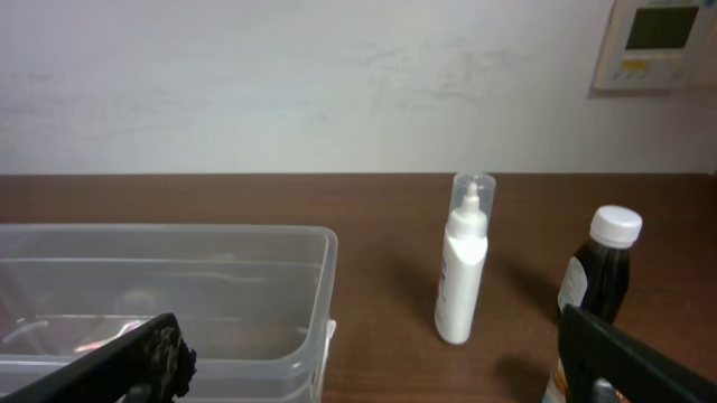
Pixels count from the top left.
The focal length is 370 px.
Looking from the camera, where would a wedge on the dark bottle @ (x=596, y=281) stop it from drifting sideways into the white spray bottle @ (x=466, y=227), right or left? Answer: Left
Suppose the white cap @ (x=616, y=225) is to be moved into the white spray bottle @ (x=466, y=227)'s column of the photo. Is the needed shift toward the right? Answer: No
